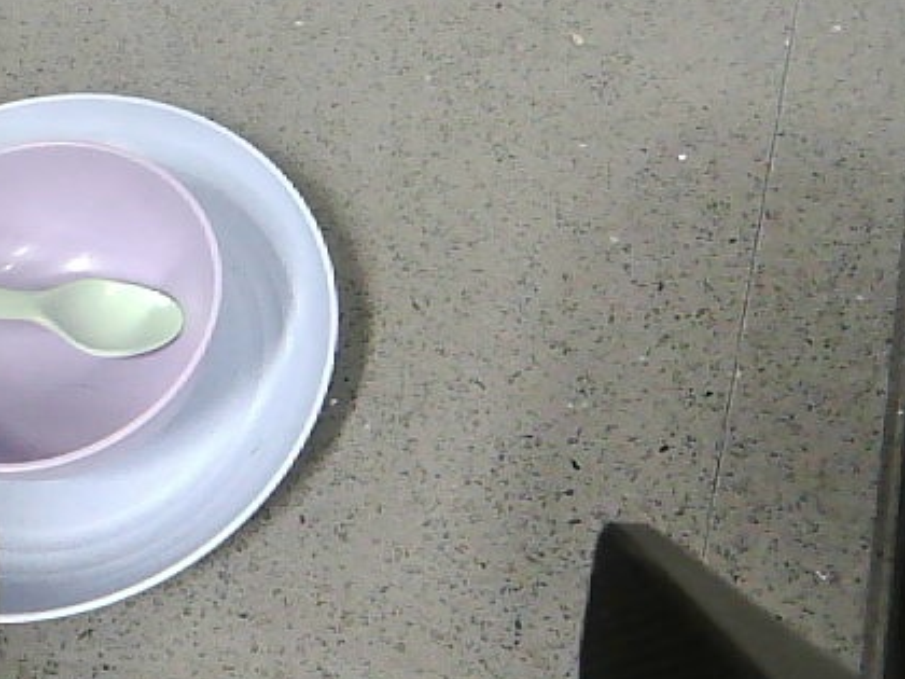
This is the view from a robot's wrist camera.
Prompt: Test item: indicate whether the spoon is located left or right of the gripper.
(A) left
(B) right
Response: (A)

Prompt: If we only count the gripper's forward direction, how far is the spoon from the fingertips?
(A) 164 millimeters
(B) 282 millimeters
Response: (B)

